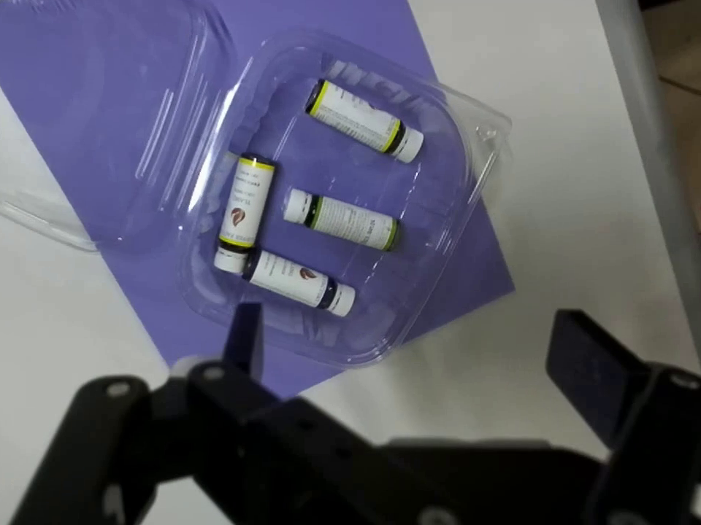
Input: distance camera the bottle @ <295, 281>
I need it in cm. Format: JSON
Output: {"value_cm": 36.3}
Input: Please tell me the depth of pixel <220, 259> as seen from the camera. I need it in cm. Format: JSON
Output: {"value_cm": 35.5}
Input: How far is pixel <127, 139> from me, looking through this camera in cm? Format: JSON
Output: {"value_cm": 34.7}
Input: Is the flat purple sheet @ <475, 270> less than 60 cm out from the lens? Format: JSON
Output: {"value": true}
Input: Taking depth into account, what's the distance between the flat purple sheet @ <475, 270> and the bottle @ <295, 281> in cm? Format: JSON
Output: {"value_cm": 13.9}
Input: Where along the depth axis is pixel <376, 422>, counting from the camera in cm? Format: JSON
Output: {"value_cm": 42.7}
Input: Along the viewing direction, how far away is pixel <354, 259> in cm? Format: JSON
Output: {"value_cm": 39.0}
